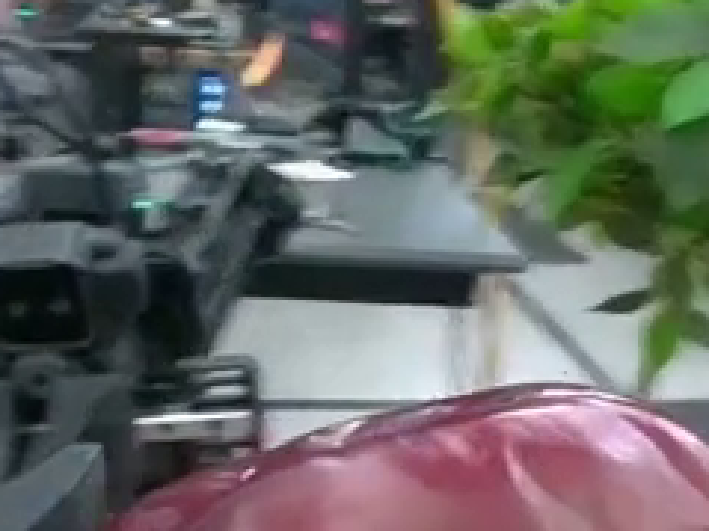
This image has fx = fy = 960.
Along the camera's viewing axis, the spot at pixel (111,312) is 0.414 m out.
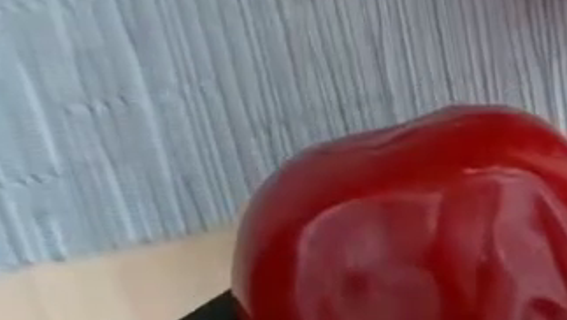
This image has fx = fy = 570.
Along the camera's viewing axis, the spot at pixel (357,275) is 0.073 m out.
